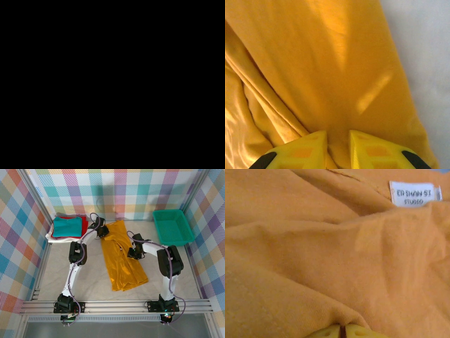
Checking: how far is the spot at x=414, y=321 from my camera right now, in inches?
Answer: About 5.4 inches from the camera.
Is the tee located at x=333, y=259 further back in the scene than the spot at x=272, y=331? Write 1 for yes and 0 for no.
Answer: 1
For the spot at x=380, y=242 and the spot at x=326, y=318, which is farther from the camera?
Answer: The spot at x=380, y=242 is further away.
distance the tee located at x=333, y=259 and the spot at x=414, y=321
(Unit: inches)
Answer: It's about 3.4 inches.
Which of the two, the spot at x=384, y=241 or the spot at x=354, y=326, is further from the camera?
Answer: Looks like the spot at x=384, y=241.
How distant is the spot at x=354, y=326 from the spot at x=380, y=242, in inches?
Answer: Roughly 2.4 inches in a straight line.
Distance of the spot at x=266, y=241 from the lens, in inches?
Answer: Somewhere near 3.3 inches.
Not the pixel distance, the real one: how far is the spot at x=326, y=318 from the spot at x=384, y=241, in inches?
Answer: Approximately 2.7 inches.
